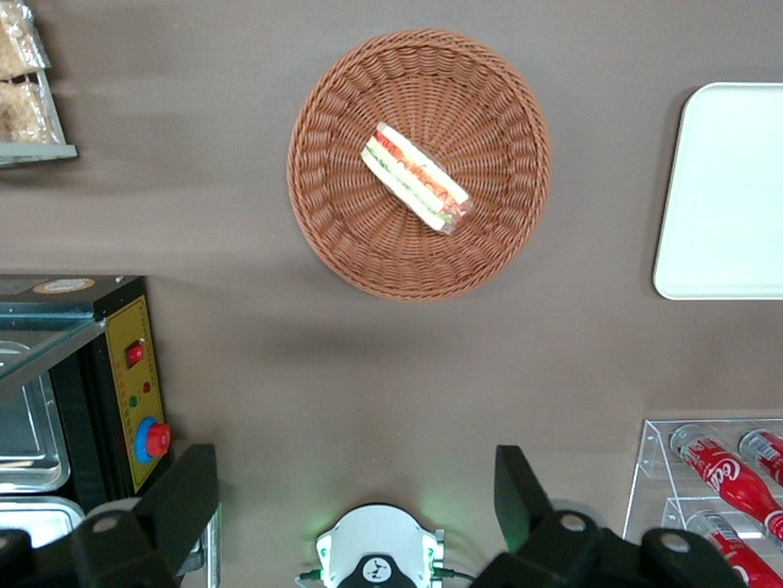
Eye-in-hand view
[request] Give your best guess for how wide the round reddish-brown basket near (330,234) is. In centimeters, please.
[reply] 29.3 centimeters
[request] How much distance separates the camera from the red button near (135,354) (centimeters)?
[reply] 57.4 centimeters
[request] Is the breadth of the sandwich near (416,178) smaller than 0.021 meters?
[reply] no
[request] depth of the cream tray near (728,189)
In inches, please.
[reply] 23.4 inches
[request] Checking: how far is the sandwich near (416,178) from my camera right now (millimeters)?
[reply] 492 millimeters
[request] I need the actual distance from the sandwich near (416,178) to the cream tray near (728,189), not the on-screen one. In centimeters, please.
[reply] 41.2 centimeters
